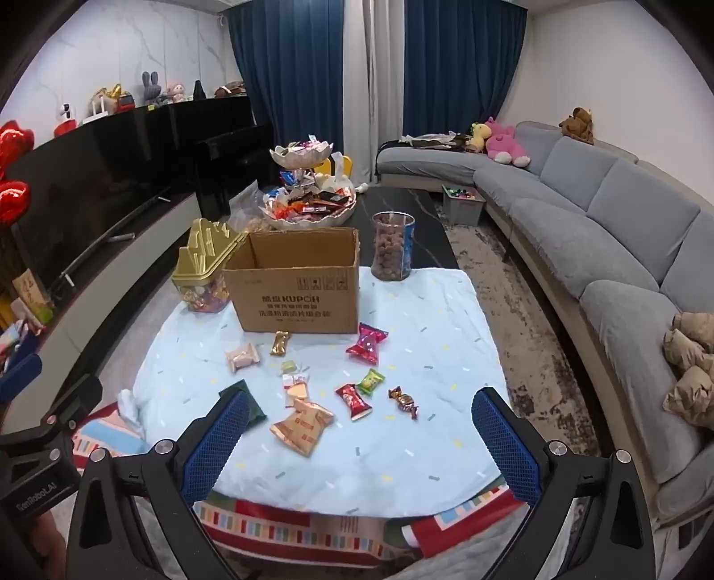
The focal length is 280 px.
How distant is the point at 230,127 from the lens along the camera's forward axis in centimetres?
203.0

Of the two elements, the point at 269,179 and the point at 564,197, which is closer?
the point at 564,197

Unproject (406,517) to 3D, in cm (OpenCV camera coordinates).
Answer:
(5.9, 27.1, 27.5)

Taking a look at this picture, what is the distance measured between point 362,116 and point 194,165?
1.632 metres

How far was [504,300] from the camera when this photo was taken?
3.954 ft

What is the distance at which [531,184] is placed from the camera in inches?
57.24

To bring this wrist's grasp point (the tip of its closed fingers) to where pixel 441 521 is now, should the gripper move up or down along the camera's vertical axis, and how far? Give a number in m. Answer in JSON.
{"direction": "down", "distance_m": 0.229}

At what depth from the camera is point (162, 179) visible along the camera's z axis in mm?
1485

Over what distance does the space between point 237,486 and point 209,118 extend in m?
2.545

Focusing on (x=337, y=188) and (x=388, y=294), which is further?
(x=337, y=188)

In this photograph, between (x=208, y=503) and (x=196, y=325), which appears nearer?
(x=208, y=503)

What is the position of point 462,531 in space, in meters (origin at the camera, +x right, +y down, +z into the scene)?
(0.124, 0.275, 0.236)

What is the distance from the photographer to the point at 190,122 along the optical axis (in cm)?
144.3

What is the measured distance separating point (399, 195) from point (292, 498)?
1.152 meters

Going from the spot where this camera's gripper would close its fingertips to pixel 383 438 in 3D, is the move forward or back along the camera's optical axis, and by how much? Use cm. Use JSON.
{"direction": "forward", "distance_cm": 23.7}

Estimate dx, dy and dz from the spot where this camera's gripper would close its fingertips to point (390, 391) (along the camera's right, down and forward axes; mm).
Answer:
(46, 95, 287)

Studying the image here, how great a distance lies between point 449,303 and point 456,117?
2623 millimetres

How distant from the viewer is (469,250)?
5.122 feet

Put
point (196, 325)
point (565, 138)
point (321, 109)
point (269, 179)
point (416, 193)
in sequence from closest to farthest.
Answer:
point (196, 325) → point (416, 193) → point (565, 138) → point (321, 109) → point (269, 179)

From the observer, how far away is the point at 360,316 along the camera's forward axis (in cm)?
56.0

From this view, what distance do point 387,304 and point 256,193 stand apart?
1.975 feet

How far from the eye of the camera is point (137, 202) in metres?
1.297

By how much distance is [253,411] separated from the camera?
0.391 meters

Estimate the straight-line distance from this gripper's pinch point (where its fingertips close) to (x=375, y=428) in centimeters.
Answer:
28.8

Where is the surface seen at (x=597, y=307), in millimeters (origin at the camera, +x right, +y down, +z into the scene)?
(762, 1, 642)

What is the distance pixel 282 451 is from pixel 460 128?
9.863 feet

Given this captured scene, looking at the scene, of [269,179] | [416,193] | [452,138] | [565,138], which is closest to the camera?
[416,193]
